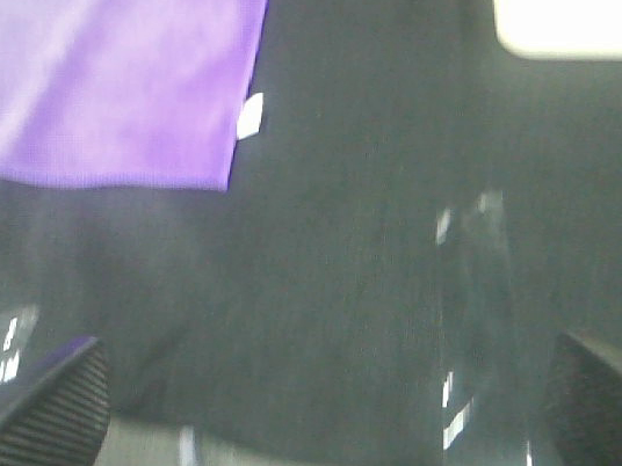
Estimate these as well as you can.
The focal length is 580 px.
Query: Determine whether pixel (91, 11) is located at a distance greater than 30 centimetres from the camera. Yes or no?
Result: yes
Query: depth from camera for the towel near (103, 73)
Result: approx. 47.6 centimetres
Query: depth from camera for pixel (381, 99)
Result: approx. 43.6 centimetres
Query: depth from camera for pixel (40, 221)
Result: approx. 40.2 centimetres
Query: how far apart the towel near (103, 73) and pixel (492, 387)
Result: approx. 37.7 centimetres
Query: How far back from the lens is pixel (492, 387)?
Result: approx. 32.0 centimetres
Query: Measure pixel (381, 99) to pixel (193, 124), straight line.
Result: approx. 14.3 centimetres
